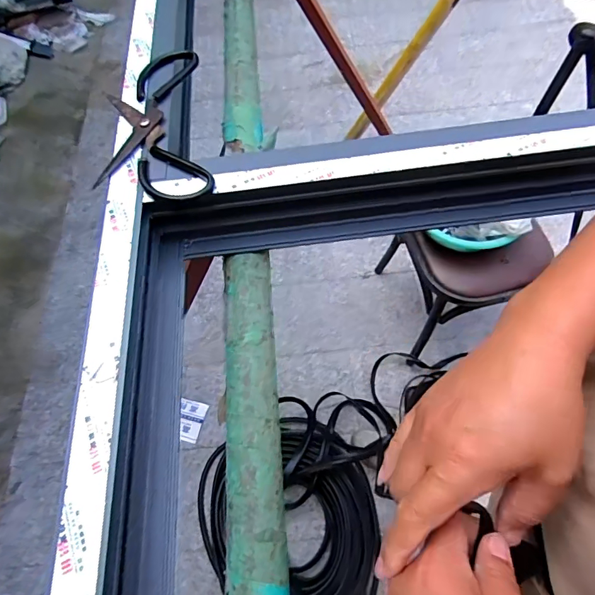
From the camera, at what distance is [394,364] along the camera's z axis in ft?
5.00

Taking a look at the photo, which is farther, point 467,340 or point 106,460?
point 467,340

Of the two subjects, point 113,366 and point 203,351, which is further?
point 203,351

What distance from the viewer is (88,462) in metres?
0.32

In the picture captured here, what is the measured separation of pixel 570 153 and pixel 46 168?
2441mm

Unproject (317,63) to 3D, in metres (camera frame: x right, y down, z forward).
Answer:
(0.124, -1.415, 2.619)

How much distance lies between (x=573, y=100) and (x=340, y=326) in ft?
6.01

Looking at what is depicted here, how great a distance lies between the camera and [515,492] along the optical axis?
0.919ft

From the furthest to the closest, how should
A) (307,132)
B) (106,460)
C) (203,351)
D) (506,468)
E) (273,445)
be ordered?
1. (307,132)
2. (203,351)
3. (273,445)
4. (106,460)
5. (506,468)

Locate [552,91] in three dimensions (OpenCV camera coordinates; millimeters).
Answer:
(655, -531, 1114)

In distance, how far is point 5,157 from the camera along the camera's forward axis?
2.17 metres

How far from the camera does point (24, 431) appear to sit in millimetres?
1523

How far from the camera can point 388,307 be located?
163.7 centimetres

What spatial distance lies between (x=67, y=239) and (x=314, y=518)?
154.7cm

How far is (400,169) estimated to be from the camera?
1.398 feet

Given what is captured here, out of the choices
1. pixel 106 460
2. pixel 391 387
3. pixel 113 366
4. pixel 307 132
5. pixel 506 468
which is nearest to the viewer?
pixel 506 468

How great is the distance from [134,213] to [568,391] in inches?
15.44

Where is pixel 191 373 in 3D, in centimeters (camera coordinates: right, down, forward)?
(-38.5, 27.5, 156.9)

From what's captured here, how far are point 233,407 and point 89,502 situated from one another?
0.14 meters

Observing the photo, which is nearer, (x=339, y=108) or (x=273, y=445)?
(x=273, y=445)

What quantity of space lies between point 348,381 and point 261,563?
3.999 ft

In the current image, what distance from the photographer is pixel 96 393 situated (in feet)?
1.12

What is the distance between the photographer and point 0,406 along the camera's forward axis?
5.009ft
